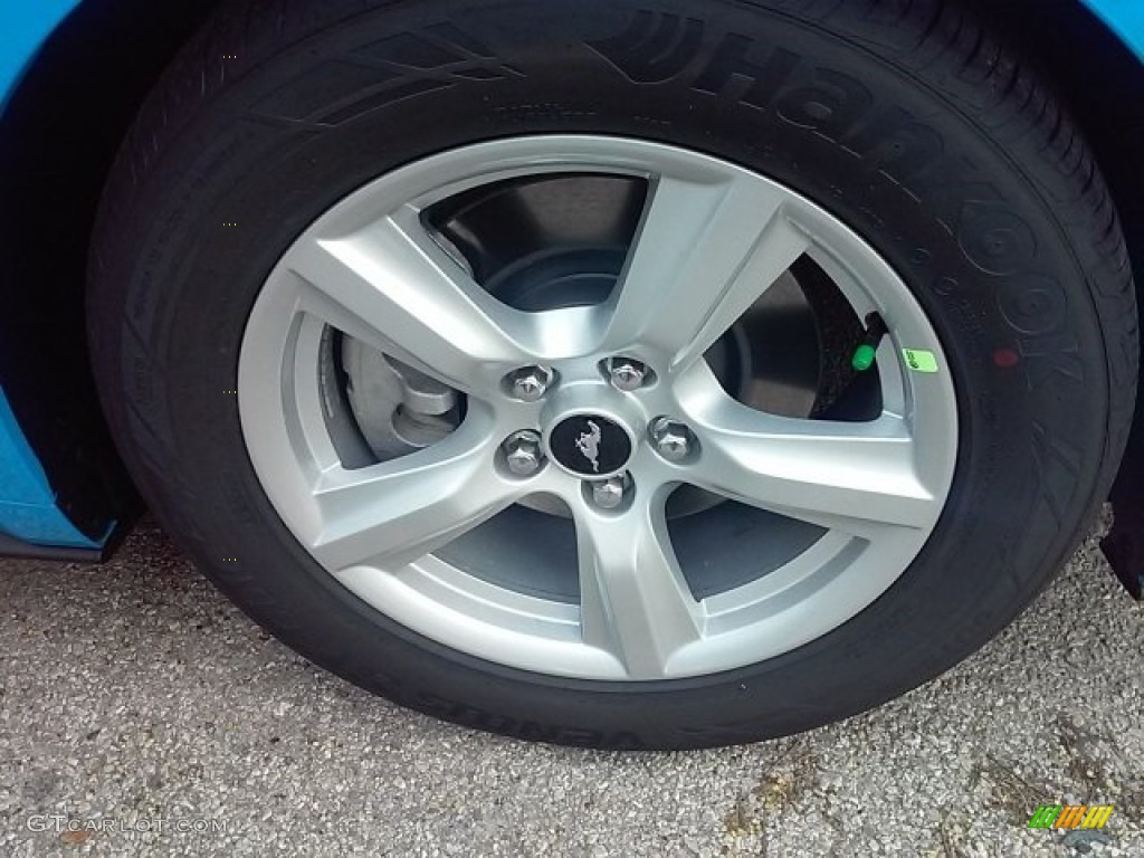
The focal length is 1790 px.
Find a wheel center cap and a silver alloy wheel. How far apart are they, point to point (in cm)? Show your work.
Wheel center cap: at (590, 445), depth ≈ 117.4 cm
Silver alloy wheel: at (646, 325), depth ≈ 111.2 cm
Offset in the image plane ≈ 8.2 cm
Depth offset = 117.4 − 111.2 = 6.2 cm
Distance = √(offset in the image plane² + depth offset²) = √(8.2² + 6.2²) = 10.3 cm
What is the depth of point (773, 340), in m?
1.234
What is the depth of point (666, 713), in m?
1.265
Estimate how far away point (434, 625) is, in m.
1.260
